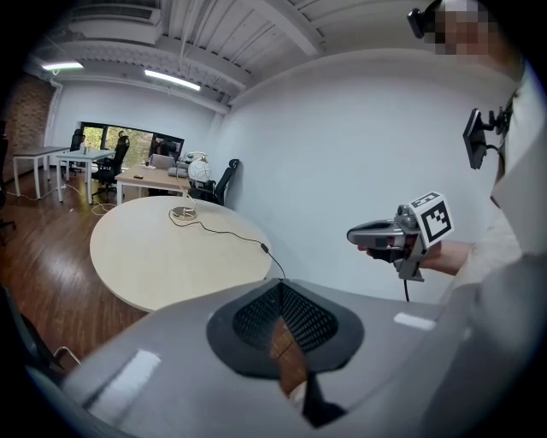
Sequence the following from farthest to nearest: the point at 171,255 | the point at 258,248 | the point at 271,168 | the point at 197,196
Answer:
the point at 197,196, the point at 271,168, the point at 258,248, the point at 171,255

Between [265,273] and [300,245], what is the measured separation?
597 millimetres

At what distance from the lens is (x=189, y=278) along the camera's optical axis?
37.0 centimetres

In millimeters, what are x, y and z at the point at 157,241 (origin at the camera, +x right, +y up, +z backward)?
(-504, -101, -436)

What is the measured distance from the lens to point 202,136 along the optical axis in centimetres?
309.2

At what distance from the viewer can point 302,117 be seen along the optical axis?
1.13 m

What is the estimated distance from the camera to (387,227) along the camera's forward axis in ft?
0.69

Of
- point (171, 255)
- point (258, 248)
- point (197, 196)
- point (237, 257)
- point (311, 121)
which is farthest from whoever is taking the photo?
point (197, 196)

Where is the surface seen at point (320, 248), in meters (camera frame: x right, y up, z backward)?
(0.352, -0.236, -0.959)

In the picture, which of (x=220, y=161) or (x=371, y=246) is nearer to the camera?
(x=371, y=246)

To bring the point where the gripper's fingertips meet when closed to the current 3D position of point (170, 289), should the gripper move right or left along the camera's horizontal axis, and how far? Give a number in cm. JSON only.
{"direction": "left", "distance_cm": 32.7}

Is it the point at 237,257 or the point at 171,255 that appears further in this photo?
the point at 237,257

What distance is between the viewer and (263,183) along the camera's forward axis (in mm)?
1466

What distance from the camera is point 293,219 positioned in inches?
45.41

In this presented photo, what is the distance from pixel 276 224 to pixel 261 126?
4.611 ft

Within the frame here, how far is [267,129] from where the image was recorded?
1.50m

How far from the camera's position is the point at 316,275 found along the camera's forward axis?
3.155ft

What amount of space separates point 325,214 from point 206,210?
90.6 cm

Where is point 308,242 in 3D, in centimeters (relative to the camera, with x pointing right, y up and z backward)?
(27.5, -20.1, -103.4)

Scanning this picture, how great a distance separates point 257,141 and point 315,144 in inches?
36.78

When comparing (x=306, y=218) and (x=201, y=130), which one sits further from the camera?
(x=201, y=130)

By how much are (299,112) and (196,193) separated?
1.77 meters

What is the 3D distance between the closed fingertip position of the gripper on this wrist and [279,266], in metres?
1.13

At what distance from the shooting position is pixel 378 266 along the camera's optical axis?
668 millimetres

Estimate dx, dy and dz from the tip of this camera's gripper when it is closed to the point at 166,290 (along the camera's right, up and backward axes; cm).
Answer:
(-33.5, -16.4, -17.9)

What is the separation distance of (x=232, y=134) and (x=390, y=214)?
8.977 feet

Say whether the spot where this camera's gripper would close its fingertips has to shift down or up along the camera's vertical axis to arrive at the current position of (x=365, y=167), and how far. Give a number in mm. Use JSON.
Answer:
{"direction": "up", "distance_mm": 407}
